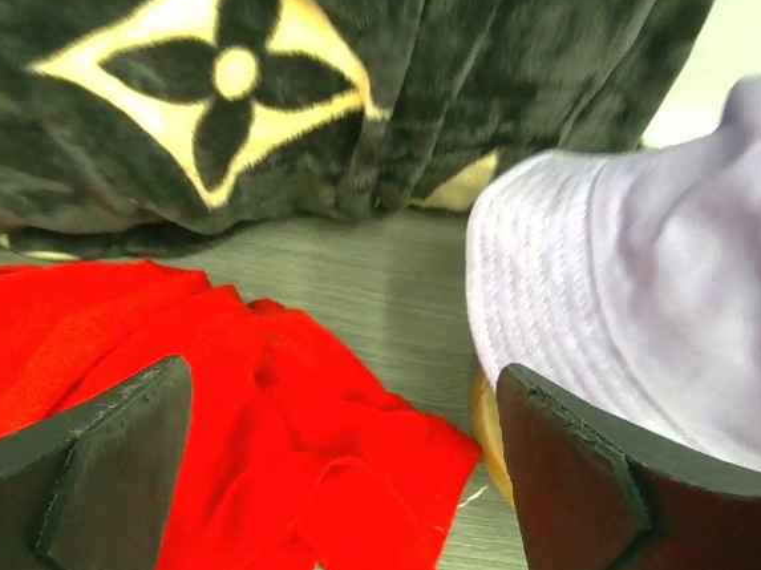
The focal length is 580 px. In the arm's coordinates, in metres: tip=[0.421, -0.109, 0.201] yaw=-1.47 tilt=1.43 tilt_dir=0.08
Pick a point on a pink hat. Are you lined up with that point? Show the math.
Pink hat: pixel (692, 270)
Where the gripper would land if lowered vertically: (296, 496)
Offset right in the picture: about 0.110 m
Offset up in the picture: about 0.040 m
Picture right, in the arm's axes = (cos(yaw), sin(yaw)) = (cos(-1.47), sin(-1.47)) = (0.101, -0.995)
Picture up, in the arm's axes = (-sin(yaw), cos(yaw)) = (0.995, 0.101)
Move = offset right * picture right + offset up * picture up = 0.110 * (0.101, -0.995) + 0.040 * (0.995, 0.101) = (0.051, -0.105) m
New position = tip + move = (0.421, -0.109) + (0.051, -0.105) = (0.472, -0.214) m
Length of the move = sqrt(0.051^2 + (-0.105)^2) = 0.117 m
Lined up (within 0.02 m)? 0.117 >= 0.02, so no
